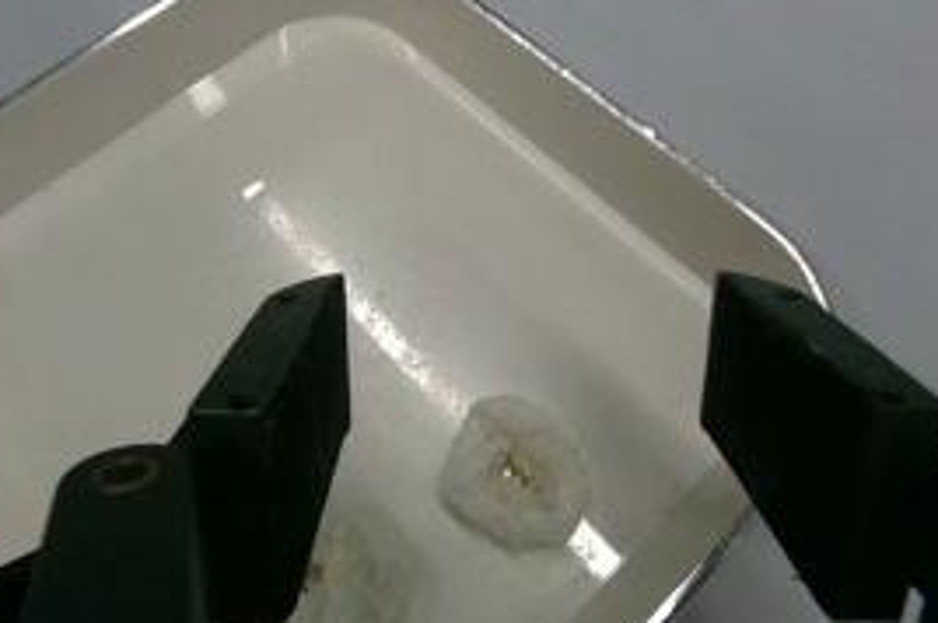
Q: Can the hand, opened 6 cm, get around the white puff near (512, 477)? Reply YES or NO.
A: YES.
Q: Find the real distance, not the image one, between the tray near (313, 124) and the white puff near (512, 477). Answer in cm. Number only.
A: 8.9
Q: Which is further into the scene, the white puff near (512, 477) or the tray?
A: tray
